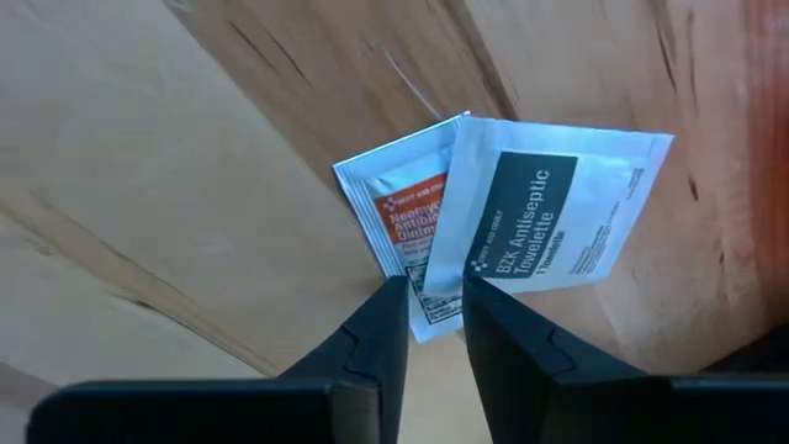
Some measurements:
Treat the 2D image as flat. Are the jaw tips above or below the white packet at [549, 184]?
Below
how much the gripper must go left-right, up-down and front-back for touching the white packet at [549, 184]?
Right 3.1 centimeters, then up 2.7 centimeters, then forward 1.0 centimeters
